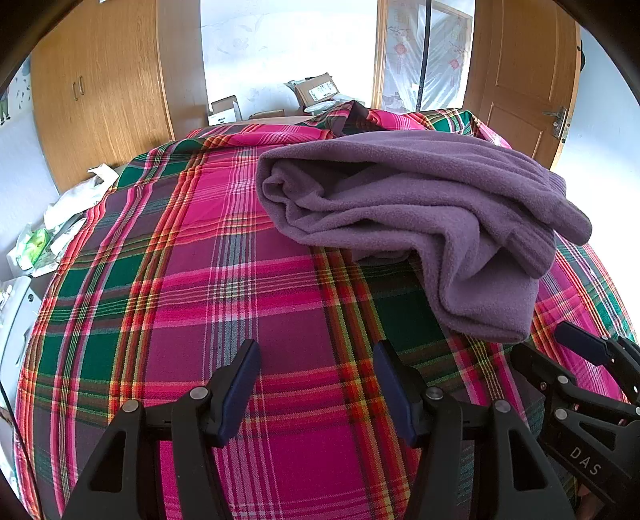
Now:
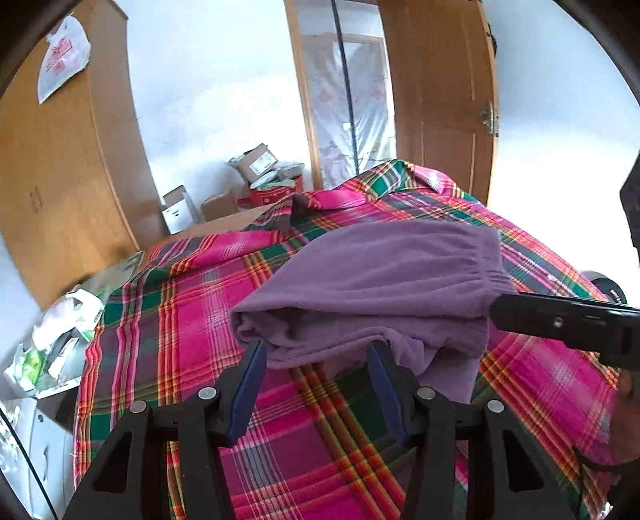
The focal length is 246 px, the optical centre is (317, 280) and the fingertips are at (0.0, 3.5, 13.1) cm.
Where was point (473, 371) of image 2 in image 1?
[533, 292]
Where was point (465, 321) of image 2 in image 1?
[533, 222]
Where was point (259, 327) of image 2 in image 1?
[289, 183]
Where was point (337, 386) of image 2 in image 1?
[363, 273]
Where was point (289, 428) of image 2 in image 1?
[291, 306]
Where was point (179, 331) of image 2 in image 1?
[195, 192]
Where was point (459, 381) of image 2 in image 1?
[518, 297]
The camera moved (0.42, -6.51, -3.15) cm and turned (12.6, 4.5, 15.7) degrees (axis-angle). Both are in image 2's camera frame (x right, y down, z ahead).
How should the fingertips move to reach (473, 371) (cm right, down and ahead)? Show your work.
Match in image 1: (533, 292)
Lens distortion: too large to triangulate
Depth by eye ≈ 13.7 cm
Right of the camera ≈ 10.9 cm
Down from the camera ≈ 6.3 cm
Offset = (right, down, depth) - fingertips = (10.9, 6.3, 13.7) - (0.0, 3.5, 13.1) = (10.9, 2.8, 0.6) cm
Would closing now pinch that exact spot? no
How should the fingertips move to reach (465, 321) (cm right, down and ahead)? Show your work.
Match in image 1: (533, 222)
Lens distortion: too large to triangulate
Depth by eye ≈ 14.0 cm
Right of the camera ≈ 9.8 cm
Down from the camera ≈ 2.7 cm
Offset = (right, down, depth) - fingertips = (9.8, 2.7, 14.0) - (0.0, 3.5, 13.1) = (9.8, -0.8, 0.9) cm
Would closing now pinch that exact spot? no
